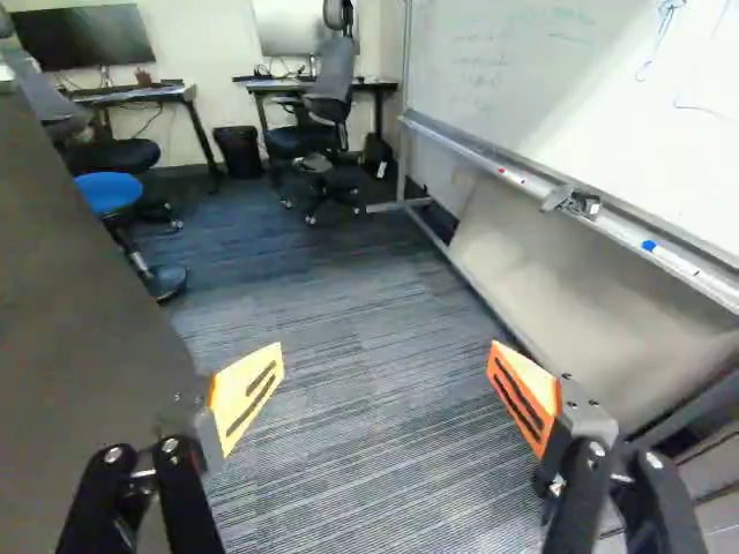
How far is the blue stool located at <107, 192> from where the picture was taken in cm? Somewhere near 107.2 centimetres.
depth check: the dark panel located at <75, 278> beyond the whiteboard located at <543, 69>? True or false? False
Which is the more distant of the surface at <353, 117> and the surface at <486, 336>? The surface at <353, 117> is further.
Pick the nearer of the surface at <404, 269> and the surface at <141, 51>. I'd say the surface at <404, 269>.
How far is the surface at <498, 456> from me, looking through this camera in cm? Approximately 90.0 centimetres.
